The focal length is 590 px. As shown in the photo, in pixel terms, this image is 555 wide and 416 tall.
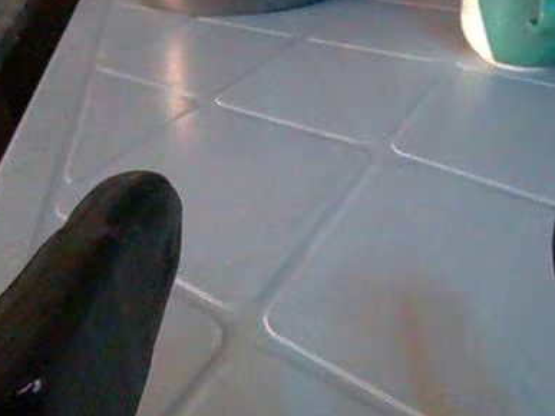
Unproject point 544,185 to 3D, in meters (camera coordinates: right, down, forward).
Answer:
(0.101, -0.008, 0.212)

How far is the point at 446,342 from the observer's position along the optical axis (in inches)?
6.24

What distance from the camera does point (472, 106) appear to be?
269mm

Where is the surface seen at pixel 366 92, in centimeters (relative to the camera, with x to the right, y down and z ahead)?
(4.5, -5.8, 29.0)

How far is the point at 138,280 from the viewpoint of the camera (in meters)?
0.08

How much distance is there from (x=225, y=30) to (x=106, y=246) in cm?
33.4

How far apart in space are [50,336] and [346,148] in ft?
0.64

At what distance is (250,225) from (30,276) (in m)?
0.14

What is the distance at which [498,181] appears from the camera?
21.7cm

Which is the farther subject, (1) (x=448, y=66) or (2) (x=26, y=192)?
(1) (x=448, y=66)

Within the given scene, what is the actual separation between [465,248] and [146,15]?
12.79 inches

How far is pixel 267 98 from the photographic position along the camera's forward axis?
0.29m

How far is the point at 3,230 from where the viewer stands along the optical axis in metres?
0.22

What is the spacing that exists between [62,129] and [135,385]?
226 millimetres

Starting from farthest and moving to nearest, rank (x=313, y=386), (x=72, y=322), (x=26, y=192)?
(x=26, y=192)
(x=313, y=386)
(x=72, y=322)

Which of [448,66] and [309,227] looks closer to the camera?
[309,227]

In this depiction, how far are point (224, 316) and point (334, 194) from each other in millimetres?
69

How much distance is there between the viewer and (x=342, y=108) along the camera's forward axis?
0.914 feet

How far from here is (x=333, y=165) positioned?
0.777 ft

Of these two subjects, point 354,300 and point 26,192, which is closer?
point 354,300

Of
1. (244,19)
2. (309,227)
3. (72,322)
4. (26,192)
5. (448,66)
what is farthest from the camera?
(244,19)

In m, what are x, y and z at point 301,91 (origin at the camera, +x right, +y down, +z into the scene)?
(0.013, -0.060, 0.298)

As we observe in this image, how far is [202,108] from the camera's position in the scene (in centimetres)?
29.2
